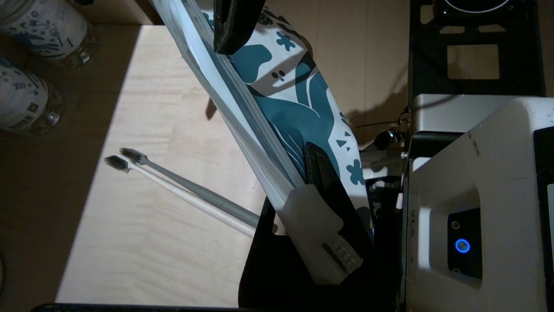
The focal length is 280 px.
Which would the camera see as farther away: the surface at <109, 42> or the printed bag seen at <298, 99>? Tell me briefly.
Looks like the surface at <109, 42>.
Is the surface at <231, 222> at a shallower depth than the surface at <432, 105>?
Yes.
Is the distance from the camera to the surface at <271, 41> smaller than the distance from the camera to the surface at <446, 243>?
Yes.
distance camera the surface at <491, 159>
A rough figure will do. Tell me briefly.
I'd say 16 cm.
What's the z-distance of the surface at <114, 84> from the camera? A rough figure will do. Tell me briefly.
Estimated at 33 cm.
